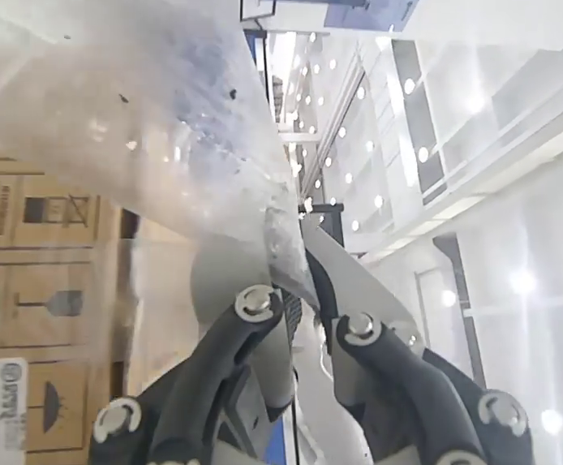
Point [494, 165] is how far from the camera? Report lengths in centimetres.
Estimated at 477.4 centimetres.
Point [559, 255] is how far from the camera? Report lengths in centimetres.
Estimated at 456.1 centimetres.
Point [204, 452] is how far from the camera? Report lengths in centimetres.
Estimated at 6.5 centimetres.
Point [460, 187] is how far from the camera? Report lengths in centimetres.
Estimated at 496.4 centimetres.
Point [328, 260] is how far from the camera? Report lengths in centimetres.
Estimated at 11.9 centimetres.
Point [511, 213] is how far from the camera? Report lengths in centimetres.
Estimated at 509.9 centimetres.
